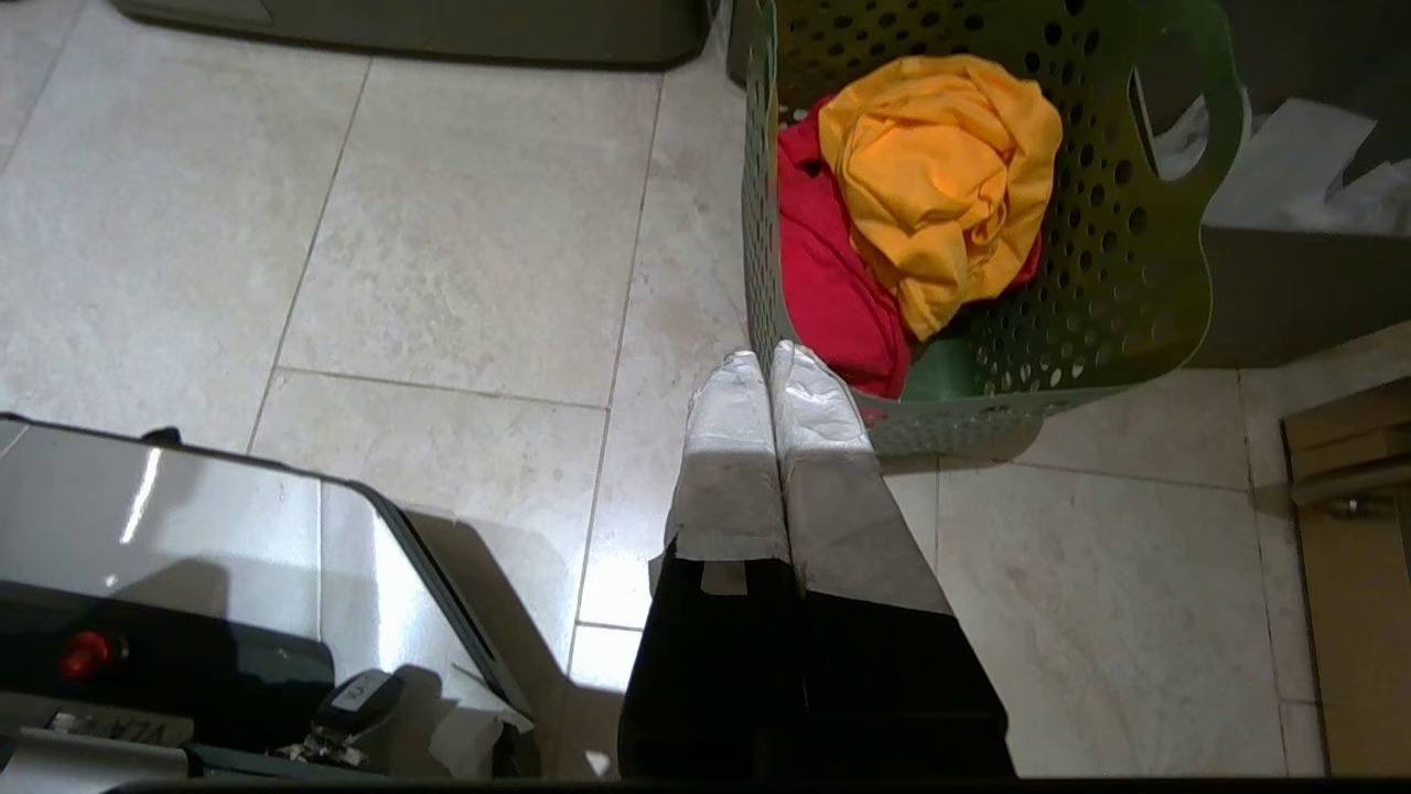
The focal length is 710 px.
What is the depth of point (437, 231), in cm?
76.1
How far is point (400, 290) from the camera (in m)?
0.74
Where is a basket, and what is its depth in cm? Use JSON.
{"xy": [1095, 329], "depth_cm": 54.8}
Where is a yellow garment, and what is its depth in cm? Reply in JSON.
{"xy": [938, 130], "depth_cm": 56.4}
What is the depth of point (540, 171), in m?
0.79
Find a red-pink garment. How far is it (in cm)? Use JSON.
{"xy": [844, 312], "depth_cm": 63.2}
